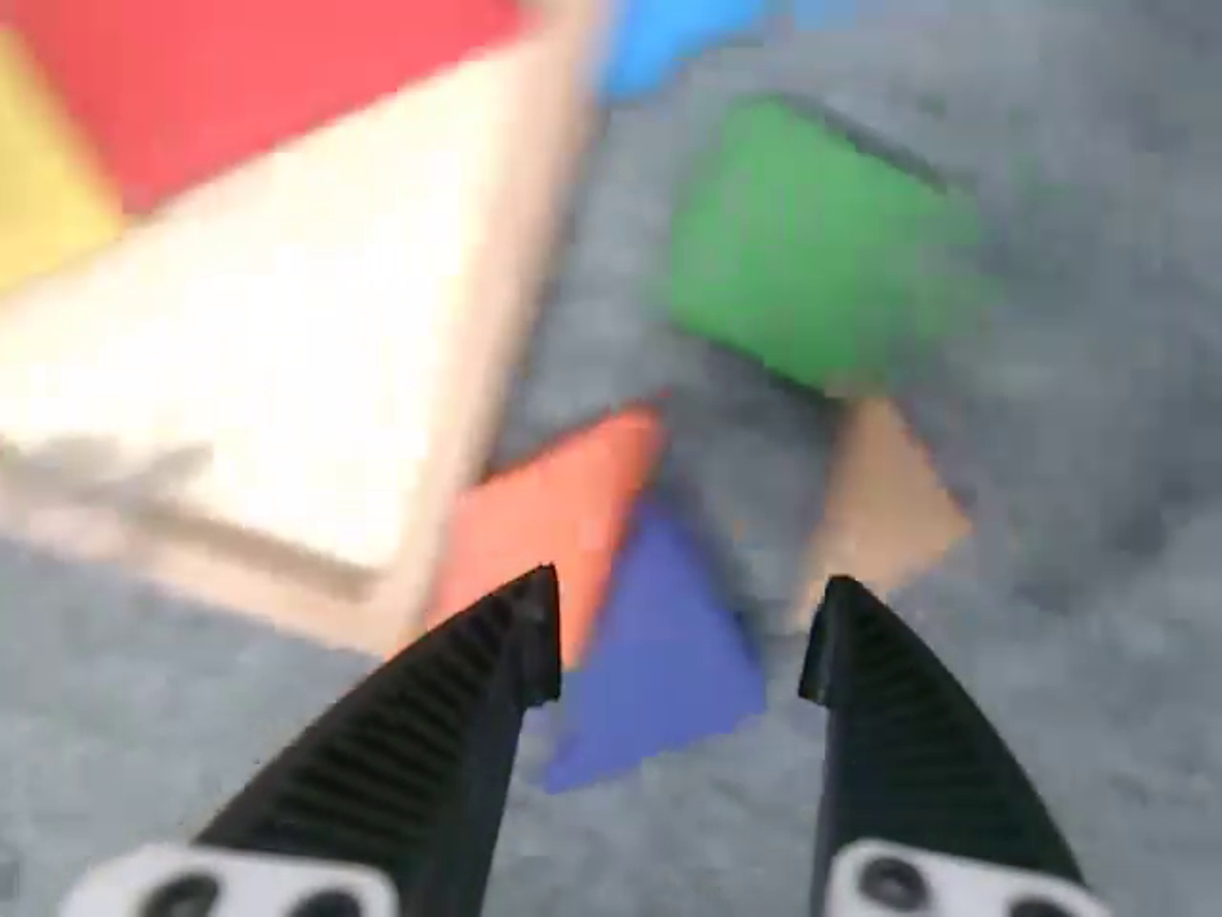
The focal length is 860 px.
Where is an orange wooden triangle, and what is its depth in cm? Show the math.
Position in the image: (558, 511)
Edges: (468, 491), (618, 548)
Size in pixels = √((618 - 468)² + (548 - 491)²) = 160 px
Actual size ≈ 2.7 cm
Distance = focal length × actual size / size in pixels = 860 × 2.7 / 160 = 14.5 cm
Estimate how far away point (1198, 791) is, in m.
0.172
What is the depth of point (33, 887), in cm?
18.4
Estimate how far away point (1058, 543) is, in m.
0.157
